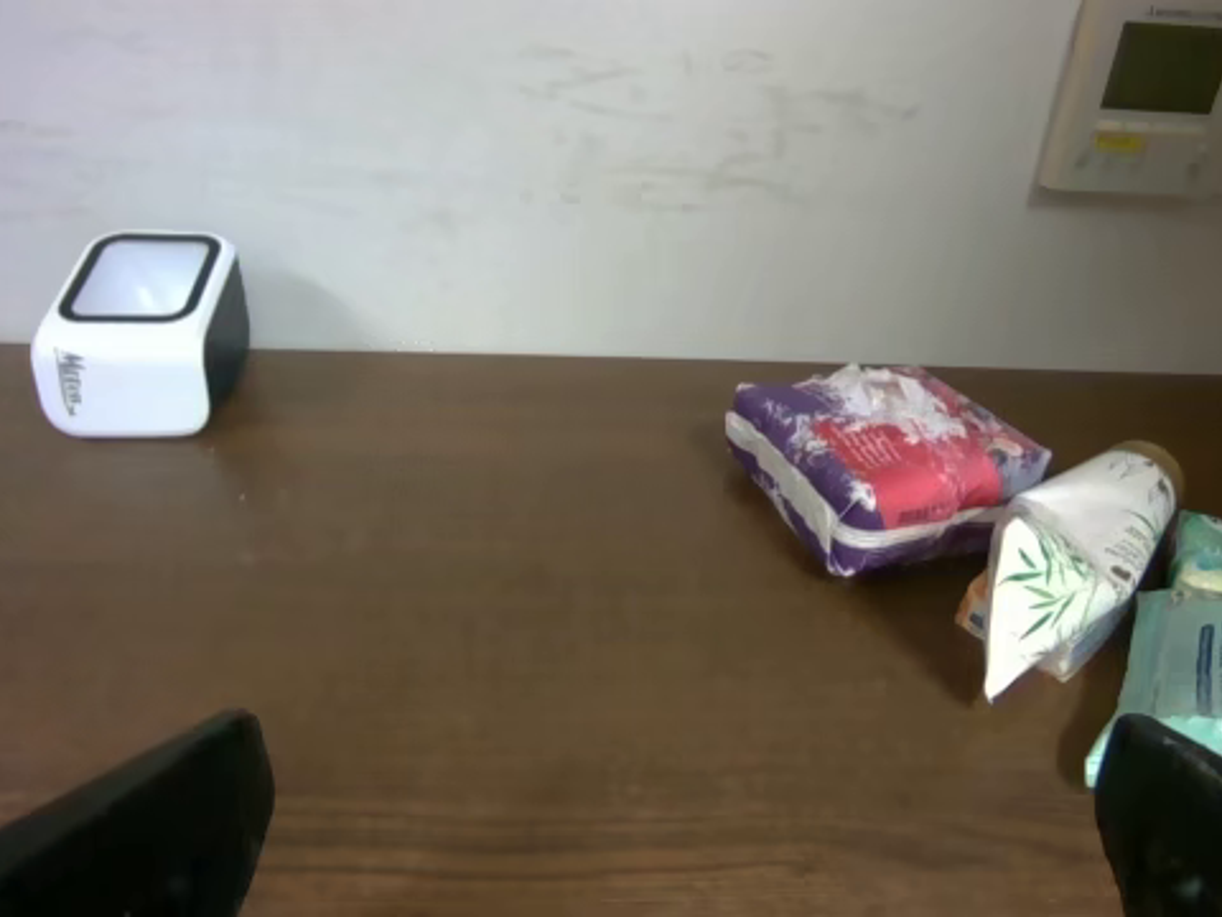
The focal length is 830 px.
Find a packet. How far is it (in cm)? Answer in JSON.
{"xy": [882, 462], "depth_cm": 38.6}
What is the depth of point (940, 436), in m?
0.408
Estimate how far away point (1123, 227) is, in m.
0.634
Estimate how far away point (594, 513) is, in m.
0.444
